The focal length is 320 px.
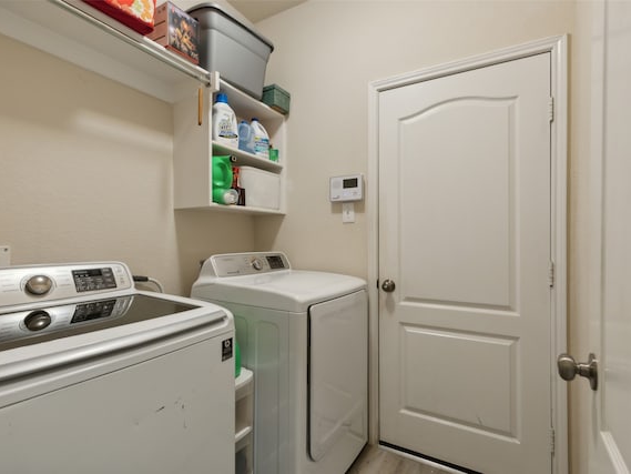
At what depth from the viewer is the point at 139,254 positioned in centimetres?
160

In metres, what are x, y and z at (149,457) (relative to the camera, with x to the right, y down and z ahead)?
(-0.41, 0.54, 0.78)

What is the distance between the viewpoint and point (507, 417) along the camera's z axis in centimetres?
159

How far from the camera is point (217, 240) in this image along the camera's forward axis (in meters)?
2.06

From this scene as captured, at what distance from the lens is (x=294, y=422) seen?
4.22ft

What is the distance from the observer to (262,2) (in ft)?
7.16

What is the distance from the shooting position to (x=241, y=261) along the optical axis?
179cm

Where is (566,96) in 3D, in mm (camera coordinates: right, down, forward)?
(1152, -648, 1451)

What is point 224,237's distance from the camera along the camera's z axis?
6.92 ft

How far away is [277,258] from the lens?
2100mm

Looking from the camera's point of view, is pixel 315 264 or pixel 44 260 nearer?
pixel 44 260

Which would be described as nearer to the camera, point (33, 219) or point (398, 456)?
point (33, 219)

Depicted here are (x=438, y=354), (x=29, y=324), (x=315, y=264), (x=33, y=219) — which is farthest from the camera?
(x=315, y=264)

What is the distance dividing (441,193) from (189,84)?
146cm

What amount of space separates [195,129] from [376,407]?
6.18 feet

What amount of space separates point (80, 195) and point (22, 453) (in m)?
1.08

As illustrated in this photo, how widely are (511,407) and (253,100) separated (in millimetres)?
2187

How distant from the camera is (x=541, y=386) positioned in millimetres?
1517

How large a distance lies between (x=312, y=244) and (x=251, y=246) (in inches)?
20.5

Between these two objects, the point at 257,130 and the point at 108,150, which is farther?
the point at 257,130

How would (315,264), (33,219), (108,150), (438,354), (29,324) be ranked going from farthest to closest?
(315,264) → (438,354) → (108,150) → (33,219) → (29,324)

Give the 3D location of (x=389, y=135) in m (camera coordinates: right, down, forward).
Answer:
(0.44, -0.60, 1.87)

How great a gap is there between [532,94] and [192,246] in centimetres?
197
